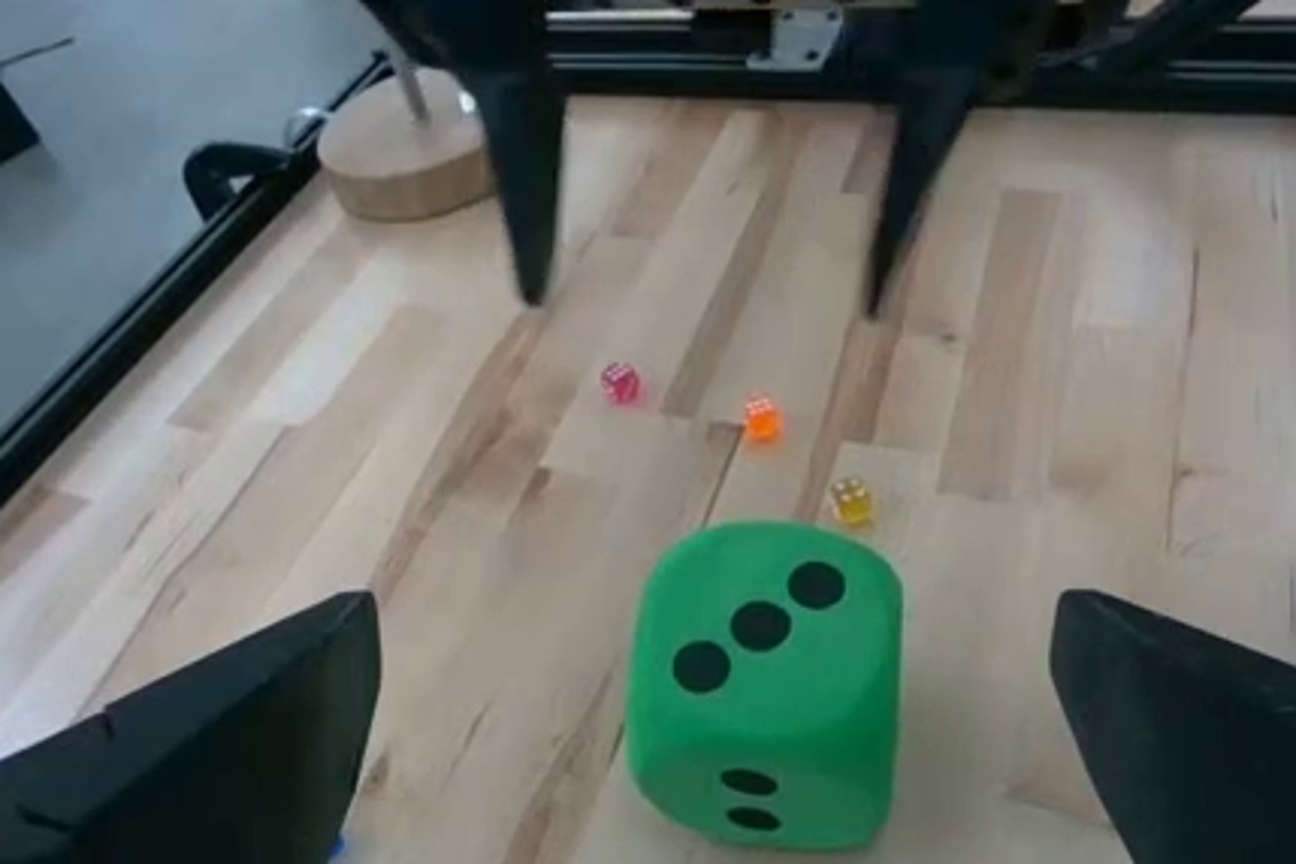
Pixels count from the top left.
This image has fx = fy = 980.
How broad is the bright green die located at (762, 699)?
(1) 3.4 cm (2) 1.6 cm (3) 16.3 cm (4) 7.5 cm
4
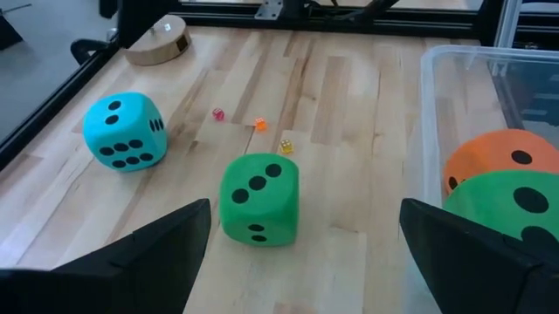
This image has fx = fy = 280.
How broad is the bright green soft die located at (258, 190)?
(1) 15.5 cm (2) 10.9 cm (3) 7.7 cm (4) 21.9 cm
3
